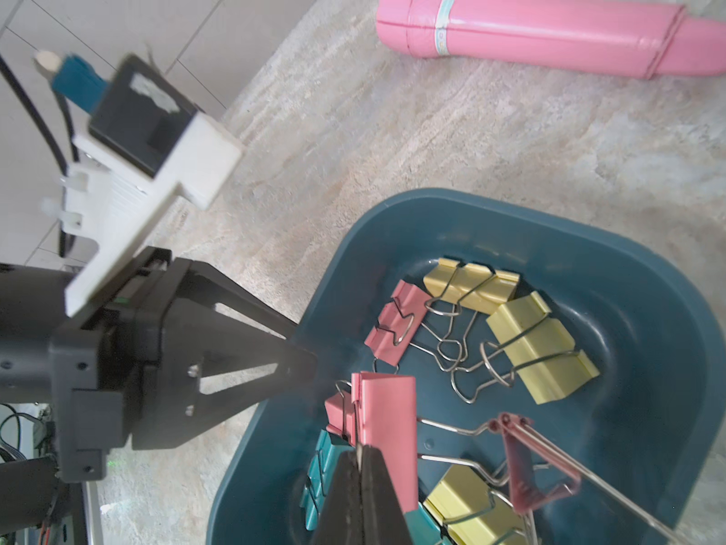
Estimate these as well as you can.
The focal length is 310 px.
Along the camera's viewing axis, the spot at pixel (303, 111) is 33 centimeters out.
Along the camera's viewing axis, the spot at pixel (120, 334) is 12 centimeters out.
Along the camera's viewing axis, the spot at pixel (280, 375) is 17 centimeters out.
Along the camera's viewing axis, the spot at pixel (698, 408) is 10 centimeters out.
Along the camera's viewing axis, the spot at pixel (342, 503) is 7 centimeters out.
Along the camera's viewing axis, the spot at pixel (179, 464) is 27 centimeters out.
